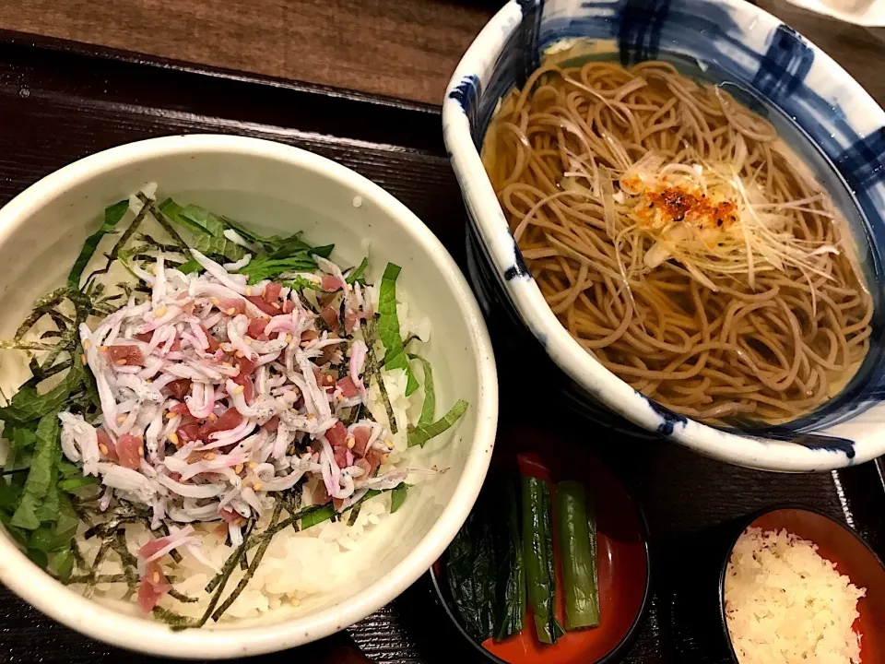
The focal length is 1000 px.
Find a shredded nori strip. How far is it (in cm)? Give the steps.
Position in the image: (251, 567)
Edges: (217, 622), (282, 503)
Span in the image = √((282 - 217)² + (622 - 503)²) = 136 px
True span ≈ 4.0 cm
Distance = focal length × true span / span in the image = 1000 × 4.0 / 136 = 29.4 cm
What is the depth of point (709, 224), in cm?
34.1
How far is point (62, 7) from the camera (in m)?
0.370
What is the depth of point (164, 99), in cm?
36.6
